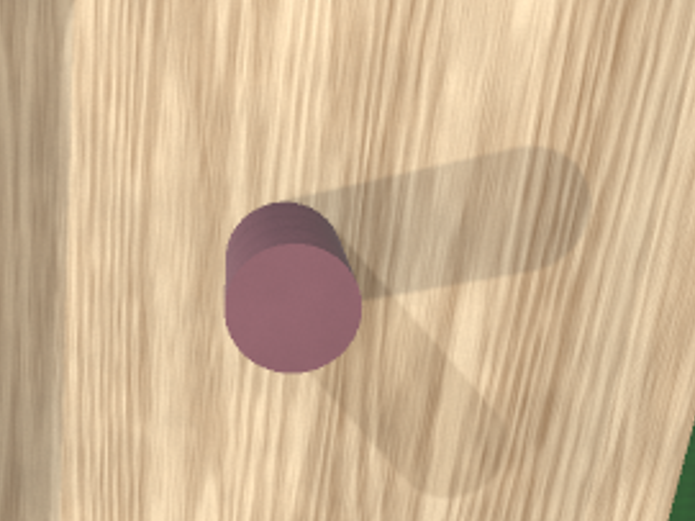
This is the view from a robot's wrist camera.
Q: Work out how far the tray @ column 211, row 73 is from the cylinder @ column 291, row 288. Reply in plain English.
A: They're about 67 mm apart.
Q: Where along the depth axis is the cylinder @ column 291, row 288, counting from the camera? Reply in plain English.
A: It's 227 mm away.
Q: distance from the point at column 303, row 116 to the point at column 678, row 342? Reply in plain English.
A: ~116 mm
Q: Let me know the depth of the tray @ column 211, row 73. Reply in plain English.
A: Looks like 253 mm.
